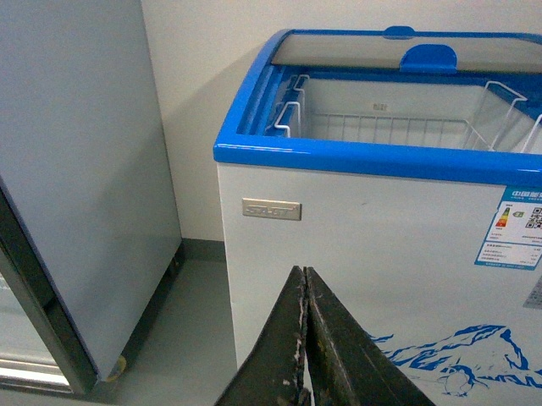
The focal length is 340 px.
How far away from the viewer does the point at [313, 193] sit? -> 37.8 cm
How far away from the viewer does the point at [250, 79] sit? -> 47.8 cm
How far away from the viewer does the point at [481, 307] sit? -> 42.0 cm
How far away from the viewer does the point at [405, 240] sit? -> 38.7 cm
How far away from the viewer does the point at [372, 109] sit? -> 81.2 cm
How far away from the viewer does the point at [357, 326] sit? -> 7.4 cm
